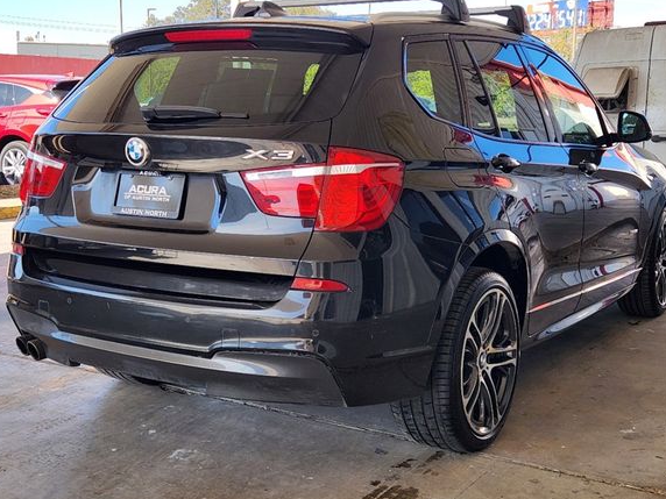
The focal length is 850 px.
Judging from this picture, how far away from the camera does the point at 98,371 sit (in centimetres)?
433

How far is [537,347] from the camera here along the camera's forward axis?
4941 mm

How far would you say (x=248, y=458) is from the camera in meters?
3.30

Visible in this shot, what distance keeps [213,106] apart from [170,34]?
0.45m

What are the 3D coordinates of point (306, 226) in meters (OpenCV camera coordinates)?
(-0.08, -0.07, 2.68)

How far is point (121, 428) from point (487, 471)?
1533mm

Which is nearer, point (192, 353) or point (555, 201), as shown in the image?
point (192, 353)

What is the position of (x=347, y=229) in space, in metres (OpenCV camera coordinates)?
(0.05, -0.06, 2.69)

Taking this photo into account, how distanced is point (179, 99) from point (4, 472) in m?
1.55

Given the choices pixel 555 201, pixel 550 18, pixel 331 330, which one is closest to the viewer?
pixel 331 330

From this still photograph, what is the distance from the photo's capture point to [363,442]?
3.46 m

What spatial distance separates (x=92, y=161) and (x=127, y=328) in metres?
0.62

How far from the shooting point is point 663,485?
10.1ft

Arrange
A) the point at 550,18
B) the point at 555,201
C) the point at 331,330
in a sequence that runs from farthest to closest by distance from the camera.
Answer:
the point at 550,18, the point at 555,201, the point at 331,330

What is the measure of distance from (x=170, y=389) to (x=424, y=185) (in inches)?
68.6

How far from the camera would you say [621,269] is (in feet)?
15.8

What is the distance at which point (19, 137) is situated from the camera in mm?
12551

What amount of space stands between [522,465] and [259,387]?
114 centimetres

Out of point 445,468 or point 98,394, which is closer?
point 445,468

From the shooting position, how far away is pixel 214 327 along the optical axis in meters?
2.72

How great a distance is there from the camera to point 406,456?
3.33 metres

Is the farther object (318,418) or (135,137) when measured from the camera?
(318,418)

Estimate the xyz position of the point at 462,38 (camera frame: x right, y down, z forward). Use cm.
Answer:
(54, -88, 357)
